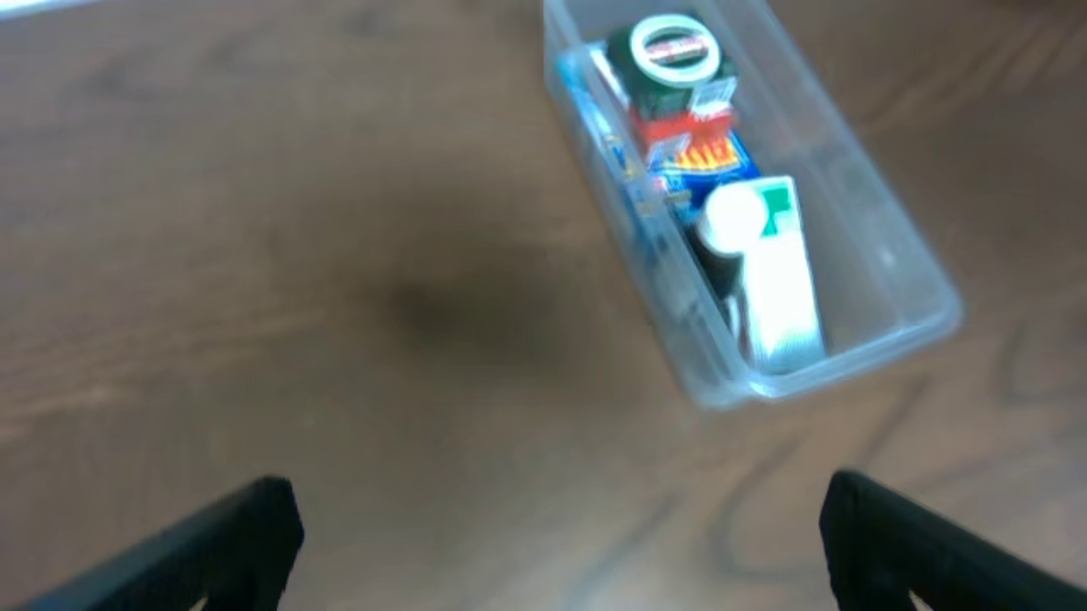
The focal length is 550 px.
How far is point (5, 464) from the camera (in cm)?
31.9
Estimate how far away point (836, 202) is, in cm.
34.0
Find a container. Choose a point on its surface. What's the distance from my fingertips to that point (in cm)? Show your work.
Where the fingertips would meet: at (542, 501), depth ≈ 9.5 cm
Container: at (885, 291), depth ≈ 31.9 cm
Ahead = object depth - fingertip depth = 31.9 - 9.5 = 22.4 cm
Right of the fingertips ≈ 19.8 cm
Down from the fingertips ≈ -4.3 cm
Distance = √(ahead² + right² + down²) = √(22.4² + 19.8² + (-4.3)²) = 30.2 cm
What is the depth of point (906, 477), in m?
0.346
